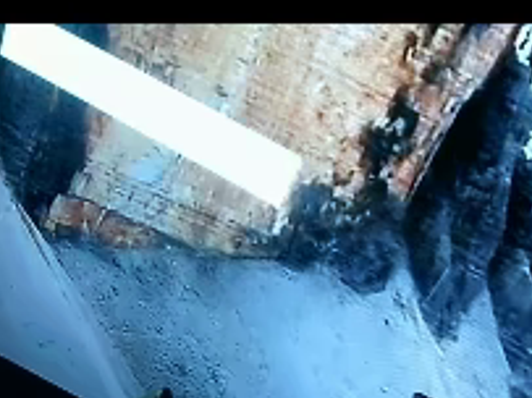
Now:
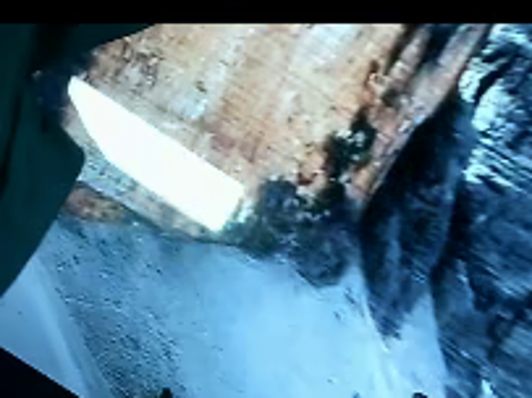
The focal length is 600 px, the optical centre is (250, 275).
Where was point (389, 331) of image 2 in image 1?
[444, 333]
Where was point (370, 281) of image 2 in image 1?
[421, 282]
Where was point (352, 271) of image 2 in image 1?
[400, 273]
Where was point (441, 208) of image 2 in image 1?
[497, 193]
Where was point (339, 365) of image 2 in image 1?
[393, 375]
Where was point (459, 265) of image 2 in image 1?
[521, 255]
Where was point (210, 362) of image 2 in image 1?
[255, 380]
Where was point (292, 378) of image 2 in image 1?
[343, 392]
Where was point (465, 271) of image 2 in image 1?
[527, 260]
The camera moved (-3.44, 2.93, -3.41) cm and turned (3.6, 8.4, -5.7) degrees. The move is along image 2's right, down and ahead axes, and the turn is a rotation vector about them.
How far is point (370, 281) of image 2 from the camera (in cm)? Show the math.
Same point in image 1: (421, 282)
Lens distortion: small
With the camera's turn undone = (421, 282) rotated by (-3.6, -8.4, 5.7) degrees = (326, 331)
Shift in y = 331 - 281 = 50 px
Pixels from centre = 331 - 275 = 56 px
Depth = (focal length * move down - pixels from centre * move ahead) / shift = (600 * 2.93 - 56 * (-3.41)) / 50 = (1758 - (-190.96)) / 50 = 1948.96 / 50 = 39.0 cm
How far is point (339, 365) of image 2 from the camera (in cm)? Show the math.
Same point in image 1: (393, 375)
Lens distortion: small
With the camera's turn undone = (393, 375) rotated by (-3.6, -8.4, 5.7) degrees = (292, 421)
Shift in y = 421 - 365 = 56 px
Pixels from centre = 421 - 275 = 146 px
Depth = (focal length * move down - pixels from centre * move ahead) / shift = (600 * 2.93 - 146 * (-3.41)) / 56 = (1758 - (-497.86)) / 56 = 2255.86 / 56 = 40.3 cm
